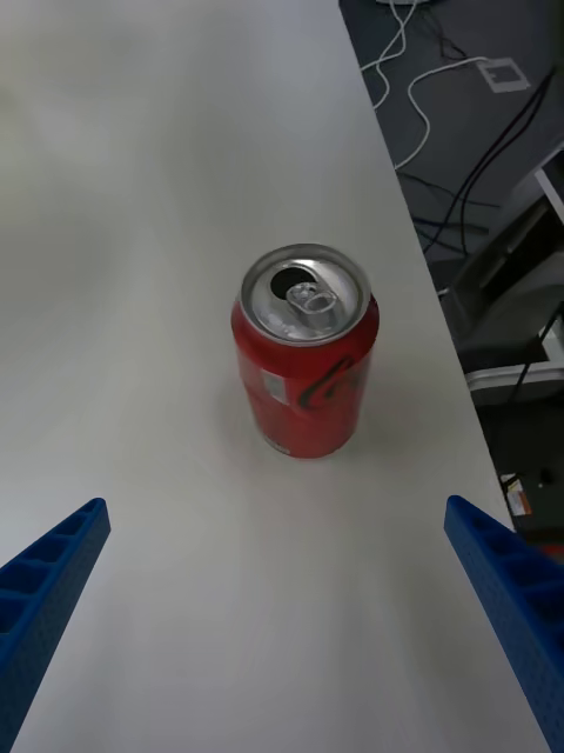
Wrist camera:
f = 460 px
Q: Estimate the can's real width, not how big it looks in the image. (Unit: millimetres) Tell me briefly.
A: 60 mm
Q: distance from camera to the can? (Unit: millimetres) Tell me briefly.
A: 185 mm from the camera.
